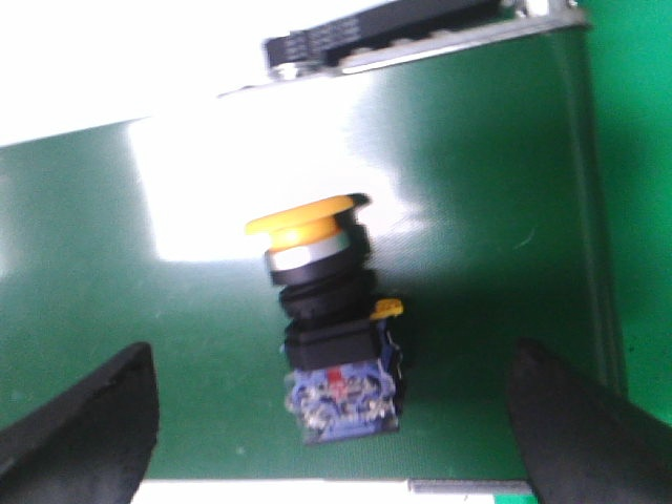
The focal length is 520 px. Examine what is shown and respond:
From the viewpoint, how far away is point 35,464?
0.07 m

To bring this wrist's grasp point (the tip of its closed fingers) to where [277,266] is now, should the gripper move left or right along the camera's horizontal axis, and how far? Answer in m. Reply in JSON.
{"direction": "left", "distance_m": 0.021}

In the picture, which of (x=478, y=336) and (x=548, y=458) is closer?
(x=548, y=458)

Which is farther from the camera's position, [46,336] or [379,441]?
[46,336]

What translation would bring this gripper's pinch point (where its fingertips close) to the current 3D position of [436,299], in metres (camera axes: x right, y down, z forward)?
(0.035, -0.010, 0.074)

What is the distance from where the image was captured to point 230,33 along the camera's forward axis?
233mm

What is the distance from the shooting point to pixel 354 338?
6.52 inches

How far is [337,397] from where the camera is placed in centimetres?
17.0

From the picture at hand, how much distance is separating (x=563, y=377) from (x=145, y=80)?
0.22 m

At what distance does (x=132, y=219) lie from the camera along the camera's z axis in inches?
8.35

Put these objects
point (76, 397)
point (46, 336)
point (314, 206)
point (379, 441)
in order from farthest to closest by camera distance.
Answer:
point (46, 336) > point (379, 441) > point (314, 206) > point (76, 397)

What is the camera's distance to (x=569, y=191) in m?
0.18

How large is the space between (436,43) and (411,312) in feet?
0.32

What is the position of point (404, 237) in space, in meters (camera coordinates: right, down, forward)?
(0.027, -0.001, 0.190)

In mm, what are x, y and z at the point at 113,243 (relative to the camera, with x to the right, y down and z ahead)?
(-91, 1, 215)

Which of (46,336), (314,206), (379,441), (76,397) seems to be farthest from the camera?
(46,336)

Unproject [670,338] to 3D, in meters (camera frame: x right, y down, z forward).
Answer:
(0.151, 0.044, 0.233)

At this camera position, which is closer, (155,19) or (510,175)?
(510,175)

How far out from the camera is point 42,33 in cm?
24.8

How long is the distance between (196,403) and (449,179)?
0.447 feet

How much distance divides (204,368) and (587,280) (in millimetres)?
149

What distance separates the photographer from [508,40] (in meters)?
0.18

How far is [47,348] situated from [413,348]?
0.16m

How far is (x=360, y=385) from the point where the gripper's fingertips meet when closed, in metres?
0.05

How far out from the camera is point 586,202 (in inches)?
6.99

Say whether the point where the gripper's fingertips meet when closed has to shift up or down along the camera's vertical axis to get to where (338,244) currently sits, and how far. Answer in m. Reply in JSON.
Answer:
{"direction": "up", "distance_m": 0.031}

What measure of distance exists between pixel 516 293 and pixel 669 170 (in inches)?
4.31
